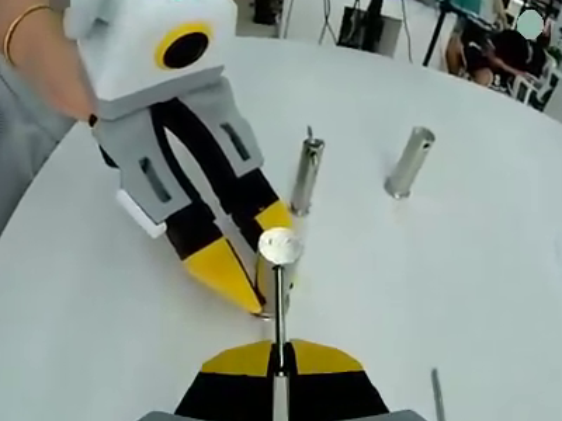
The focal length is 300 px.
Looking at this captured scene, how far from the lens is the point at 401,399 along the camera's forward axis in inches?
5.65

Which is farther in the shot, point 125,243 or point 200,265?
point 125,243

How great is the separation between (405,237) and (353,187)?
6.3 cm

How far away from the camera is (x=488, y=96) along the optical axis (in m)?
0.505

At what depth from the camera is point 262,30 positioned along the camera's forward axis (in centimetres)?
278.8

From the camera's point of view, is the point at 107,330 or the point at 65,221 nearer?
the point at 107,330

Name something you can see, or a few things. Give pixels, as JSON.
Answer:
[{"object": "thin cotter pin", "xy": [278, 308]}]

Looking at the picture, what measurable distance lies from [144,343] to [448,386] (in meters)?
0.194

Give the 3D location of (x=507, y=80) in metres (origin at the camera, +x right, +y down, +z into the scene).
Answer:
(1.639, -0.922, 1.535)

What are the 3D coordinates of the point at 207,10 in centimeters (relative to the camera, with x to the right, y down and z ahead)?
(-2.4, -6.9, 8.4)

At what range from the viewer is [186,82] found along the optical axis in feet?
0.384

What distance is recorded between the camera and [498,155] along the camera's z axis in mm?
342

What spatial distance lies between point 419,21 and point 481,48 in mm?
558

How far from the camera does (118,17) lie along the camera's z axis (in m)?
0.068

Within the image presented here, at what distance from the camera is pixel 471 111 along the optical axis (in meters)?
0.421

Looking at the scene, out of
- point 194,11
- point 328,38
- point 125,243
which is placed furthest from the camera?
point 328,38

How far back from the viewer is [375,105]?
36.2 cm

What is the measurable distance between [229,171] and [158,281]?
86 millimetres
